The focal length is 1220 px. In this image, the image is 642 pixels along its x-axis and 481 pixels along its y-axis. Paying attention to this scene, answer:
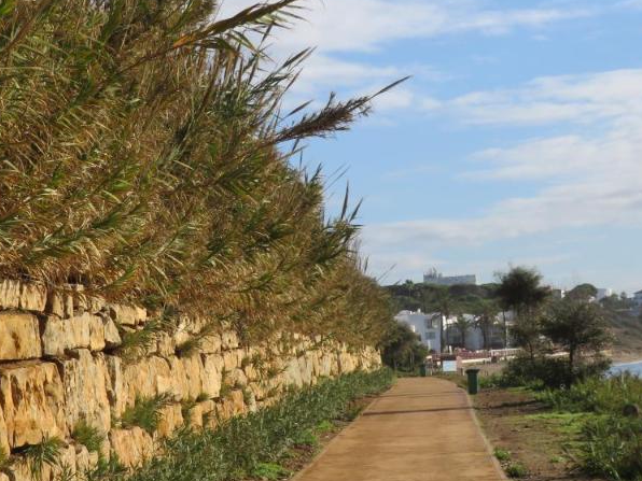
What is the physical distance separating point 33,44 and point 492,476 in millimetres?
8085

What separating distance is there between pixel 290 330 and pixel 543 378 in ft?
49.4

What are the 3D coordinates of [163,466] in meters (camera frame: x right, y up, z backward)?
(-1.26, -1.80, -9.78)

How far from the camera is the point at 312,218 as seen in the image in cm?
1829

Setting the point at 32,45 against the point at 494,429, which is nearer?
the point at 32,45

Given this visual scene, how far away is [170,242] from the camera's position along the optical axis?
383 inches

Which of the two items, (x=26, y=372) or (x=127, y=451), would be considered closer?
(x=26, y=372)

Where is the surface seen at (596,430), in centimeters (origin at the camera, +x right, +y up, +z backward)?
(383, -266, -1779)

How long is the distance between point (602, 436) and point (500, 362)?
6146 cm

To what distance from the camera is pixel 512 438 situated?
63.4 ft

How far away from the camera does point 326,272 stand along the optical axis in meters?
19.7

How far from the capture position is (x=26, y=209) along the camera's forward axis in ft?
22.5

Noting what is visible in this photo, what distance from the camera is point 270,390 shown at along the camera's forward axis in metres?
19.0

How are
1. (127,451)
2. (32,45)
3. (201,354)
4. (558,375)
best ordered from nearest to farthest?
1. (32,45)
2. (127,451)
3. (201,354)
4. (558,375)

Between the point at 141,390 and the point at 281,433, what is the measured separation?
19.2 feet

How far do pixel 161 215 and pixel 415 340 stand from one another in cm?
6238

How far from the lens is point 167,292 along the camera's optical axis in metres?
11.0

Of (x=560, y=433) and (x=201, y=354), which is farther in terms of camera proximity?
(x=560, y=433)

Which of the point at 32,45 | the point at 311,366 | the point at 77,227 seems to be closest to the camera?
the point at 32,45

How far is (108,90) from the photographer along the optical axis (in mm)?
7498

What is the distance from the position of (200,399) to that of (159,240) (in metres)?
3.81

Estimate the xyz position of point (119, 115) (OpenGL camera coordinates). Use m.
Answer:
(-1.39, 0.86, -8.33)

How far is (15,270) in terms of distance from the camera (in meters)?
7.55
